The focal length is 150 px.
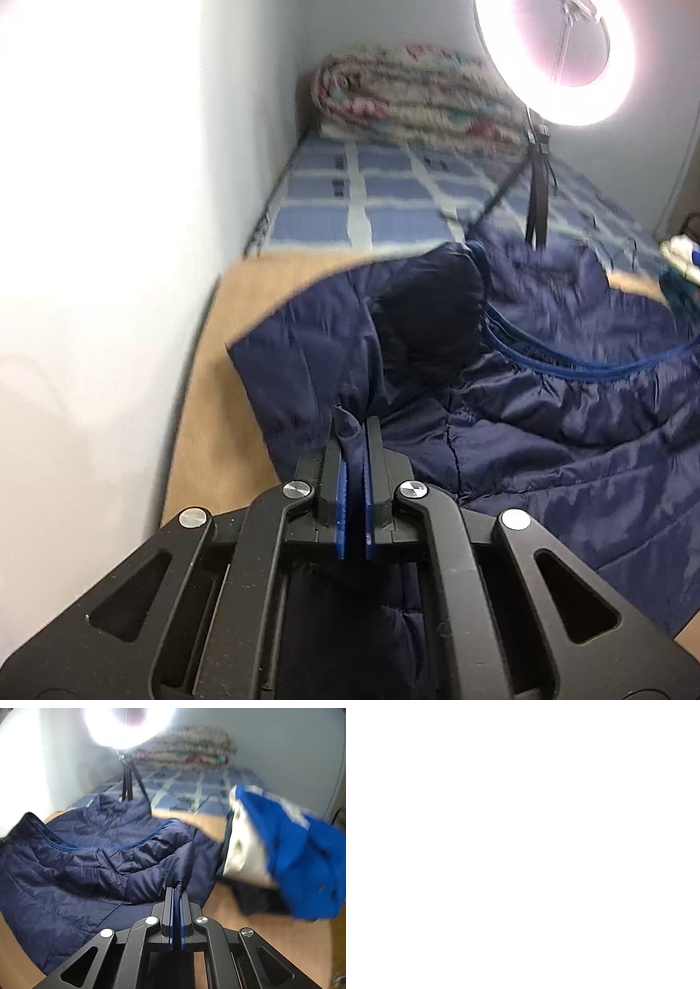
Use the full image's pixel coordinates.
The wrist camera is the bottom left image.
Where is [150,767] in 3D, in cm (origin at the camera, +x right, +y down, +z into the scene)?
(-15.4, -54.3, 86.8)

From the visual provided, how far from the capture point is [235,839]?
0.201 m

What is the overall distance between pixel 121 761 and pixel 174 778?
14.94 inches

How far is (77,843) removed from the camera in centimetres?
31.3

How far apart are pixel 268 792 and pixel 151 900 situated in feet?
2.603

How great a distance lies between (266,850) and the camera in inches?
6.53

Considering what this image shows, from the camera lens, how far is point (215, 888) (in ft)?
0.783

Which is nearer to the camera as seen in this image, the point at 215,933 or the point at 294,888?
the point at 215,933

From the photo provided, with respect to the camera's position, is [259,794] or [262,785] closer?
[259,794]

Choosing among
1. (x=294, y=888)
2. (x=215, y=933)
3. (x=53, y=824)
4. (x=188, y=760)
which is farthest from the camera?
(x=188, y=760)

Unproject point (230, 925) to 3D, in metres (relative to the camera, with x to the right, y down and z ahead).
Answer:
(0.087, 0.117, 0.188)

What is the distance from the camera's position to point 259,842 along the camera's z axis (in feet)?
0.569

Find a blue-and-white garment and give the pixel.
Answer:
(298, 857)

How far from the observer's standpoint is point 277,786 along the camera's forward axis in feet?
3.449

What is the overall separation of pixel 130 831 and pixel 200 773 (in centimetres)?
65.8

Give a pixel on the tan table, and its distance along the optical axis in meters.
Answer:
(269, 933), 0.165 meters

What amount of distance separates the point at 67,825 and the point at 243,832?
0.485 m

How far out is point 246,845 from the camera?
7.05 inches

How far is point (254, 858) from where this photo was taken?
0.170 m
